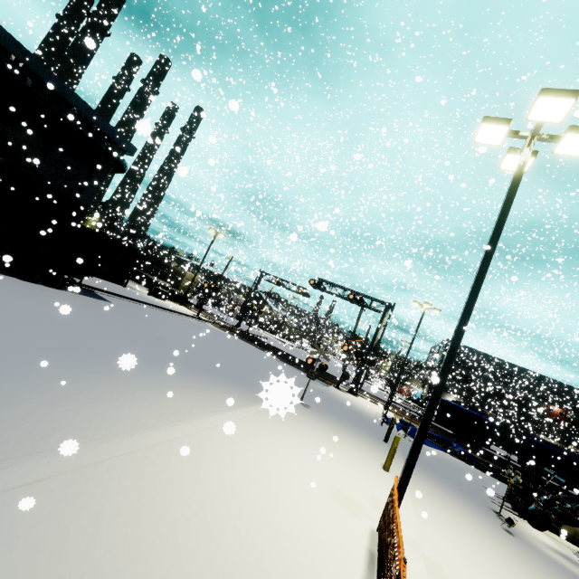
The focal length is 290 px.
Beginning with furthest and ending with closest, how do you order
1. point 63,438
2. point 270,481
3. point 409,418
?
point 409,418, point 270,481, point 63,438

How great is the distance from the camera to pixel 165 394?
8.30 metres

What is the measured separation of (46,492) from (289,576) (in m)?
3.17

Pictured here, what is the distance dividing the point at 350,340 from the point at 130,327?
17.4m

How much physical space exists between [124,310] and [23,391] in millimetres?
13164

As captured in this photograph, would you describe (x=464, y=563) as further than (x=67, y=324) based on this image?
No

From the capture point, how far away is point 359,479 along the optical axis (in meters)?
7.88

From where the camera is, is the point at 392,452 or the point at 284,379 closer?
the point at 284,379

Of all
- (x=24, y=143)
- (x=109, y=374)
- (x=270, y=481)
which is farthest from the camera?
(x=24, y=143)

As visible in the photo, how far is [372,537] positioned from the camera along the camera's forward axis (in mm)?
5469

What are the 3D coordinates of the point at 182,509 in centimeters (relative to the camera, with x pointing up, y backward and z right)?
(-309, -407, -151)

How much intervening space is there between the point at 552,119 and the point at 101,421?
38.2 feet

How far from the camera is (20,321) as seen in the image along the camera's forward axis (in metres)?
8.78

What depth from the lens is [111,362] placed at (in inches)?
350

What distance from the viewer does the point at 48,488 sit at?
11.3 feet

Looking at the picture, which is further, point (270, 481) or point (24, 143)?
point (24, 143)

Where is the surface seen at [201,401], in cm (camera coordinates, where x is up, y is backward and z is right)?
(-350, -906, -276)

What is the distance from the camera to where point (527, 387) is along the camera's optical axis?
182 feet

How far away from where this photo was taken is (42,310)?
35.1ft

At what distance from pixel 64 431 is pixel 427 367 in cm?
6653

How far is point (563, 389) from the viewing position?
5362cm

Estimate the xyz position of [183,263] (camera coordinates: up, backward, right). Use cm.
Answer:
(691, -7756, -2848)

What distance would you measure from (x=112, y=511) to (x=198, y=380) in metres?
7.58
